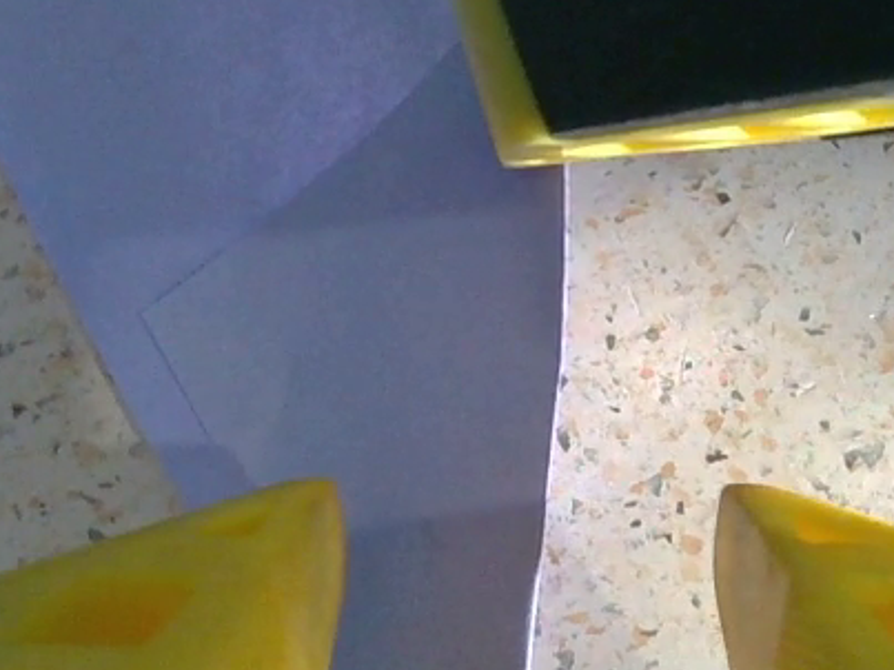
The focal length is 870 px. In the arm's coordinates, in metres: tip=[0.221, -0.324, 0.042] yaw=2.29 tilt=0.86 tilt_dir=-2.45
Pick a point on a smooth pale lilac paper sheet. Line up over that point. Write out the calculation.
Smooth pale lilac paper sheet: pixel (369, 347)
Going straight down, the gripper lands at: (519, 538)
Error right in the image: about -0.023 m
Error up in the image: about 0.027 m
Image right, in the arm's axes = (cos(yaw), sin(yaw)) = (cos(2.29), sin(2.29)) = (-0.659, 0.752)
Image up, in the arm's axes = (-sin(yaw), cos(yaw)) = (-0.752, -0.659)
Move = error right * image right + error up * image up = -0.023 * (-0.659, 0.752) + 0.027 * (-0.752, -0.659) = (-0.005, -0.035) m
Target = tip + move = (0.221, -0.324) + (-0.005, -0.035) = (0.216, -0.359) m
Distance to move = sqrt((-0.005)^2 + (-0.035)^2) = 0.035 m
Already lined up (within 0.02 m)? 0.035 >= 0.02, so no
